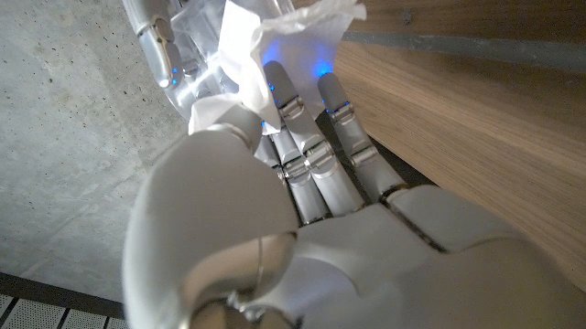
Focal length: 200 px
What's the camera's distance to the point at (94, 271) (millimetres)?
1059 mm from the camera.
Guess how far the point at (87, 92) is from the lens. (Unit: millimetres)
Approximately 680 mm.
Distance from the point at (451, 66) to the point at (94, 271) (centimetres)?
My estimate is 157.1 cm.
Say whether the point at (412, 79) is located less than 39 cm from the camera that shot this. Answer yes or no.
yes
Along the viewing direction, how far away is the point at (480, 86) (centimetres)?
22.1 cm or so.
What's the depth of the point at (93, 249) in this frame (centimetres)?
I'd estimate 99.4 cm.
